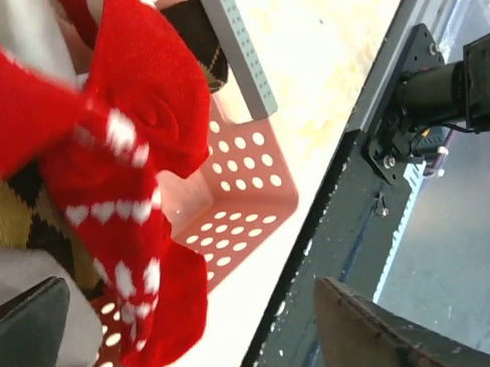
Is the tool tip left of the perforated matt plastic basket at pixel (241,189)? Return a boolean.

True

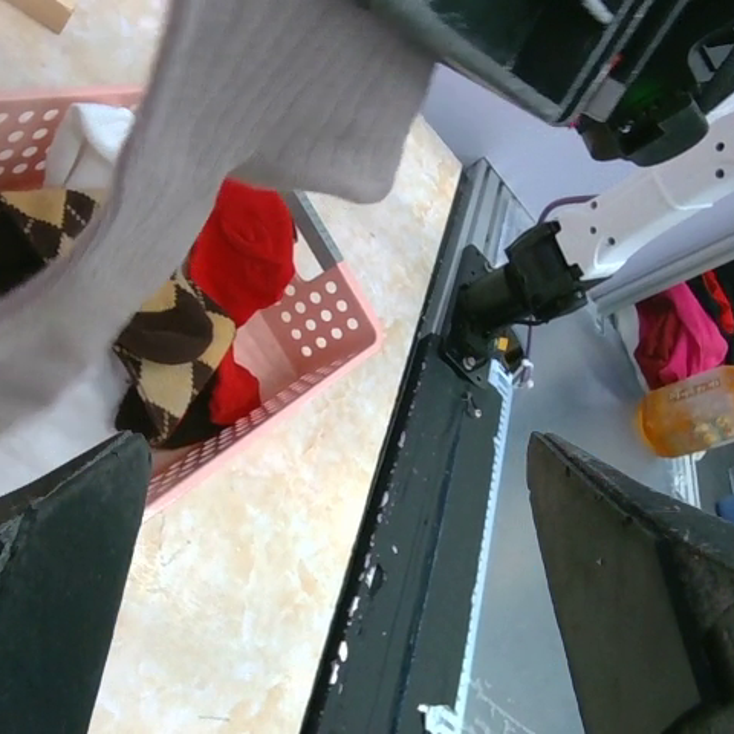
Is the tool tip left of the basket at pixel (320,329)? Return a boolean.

False

